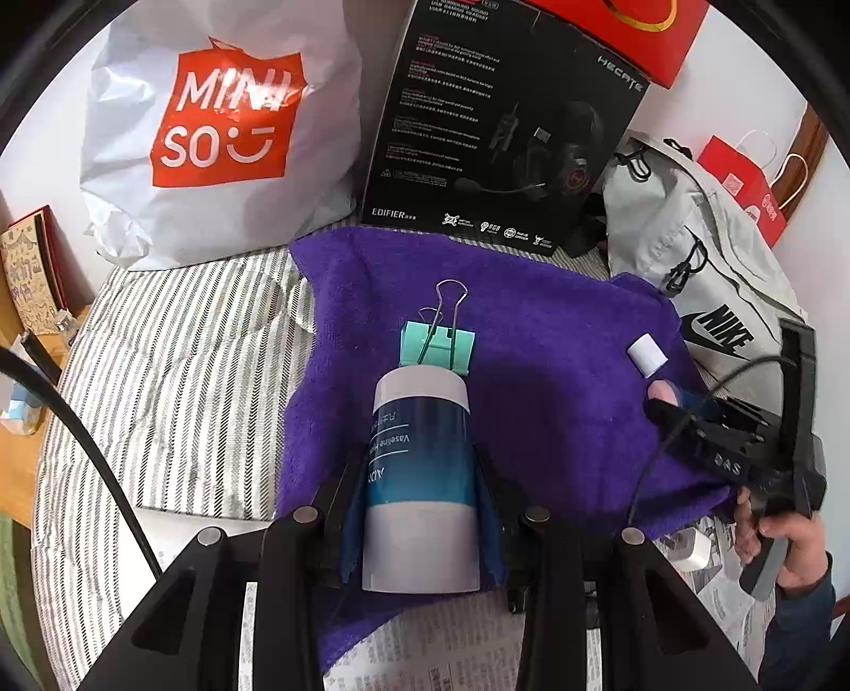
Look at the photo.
Prompt: If the wrist turned the camera away from the white Miniso plastic bag at <222, 142>, would it be turning right or left?
Response: right

Prompt: Quick one: tapping the white charger block at <644, 351> to move it farther from the blue-and-white cylindrical lotion tube. right or left side, as seen in the image?
Response: left

Prompt: Which sits closer to the frame's right border: the blue-and-white cylindrical lotion tube or the white charger block at <644, 351>?
Response: the white charger block

Prompt: To grab the purple plush towel at <556, 387>, should the gripper move toward the right or left side of the image?
Response: right

Prompt: If a second camera were placed far out along the first camera's view direction, facing back at it, which object would it see as closer, the blue-and-white cylindrical lotion tube or the white charger block at <644, 351>?
Response: the white charger block

